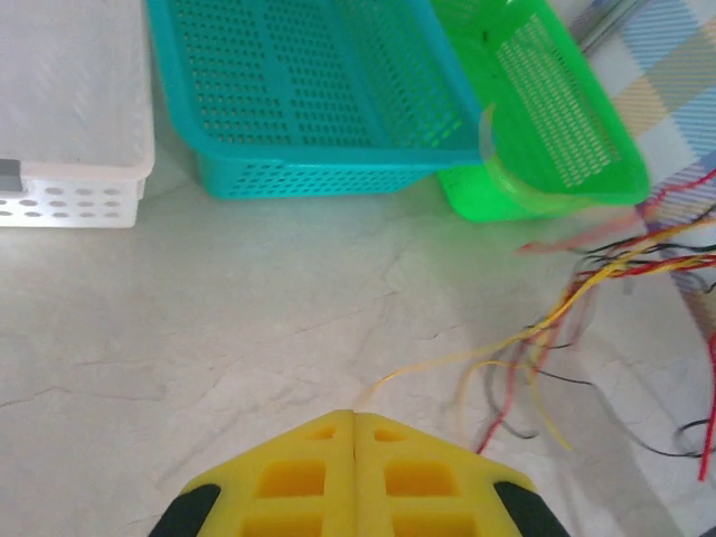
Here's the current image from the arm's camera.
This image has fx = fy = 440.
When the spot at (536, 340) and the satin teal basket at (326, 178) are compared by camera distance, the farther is the spot at (536, 340).
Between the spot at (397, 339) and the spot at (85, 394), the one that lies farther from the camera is the spot at (397, 339).
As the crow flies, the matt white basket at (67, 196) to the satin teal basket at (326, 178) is 17.9 centimetres.
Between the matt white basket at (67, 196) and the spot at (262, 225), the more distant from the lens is the spot at (262, 225).
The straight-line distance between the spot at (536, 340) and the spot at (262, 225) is 29.9 centimetres.
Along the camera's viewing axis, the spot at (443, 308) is 41.6 centimetres out.
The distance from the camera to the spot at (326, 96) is 46.1 centimetres.
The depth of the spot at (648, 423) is 47.1 centimetres.
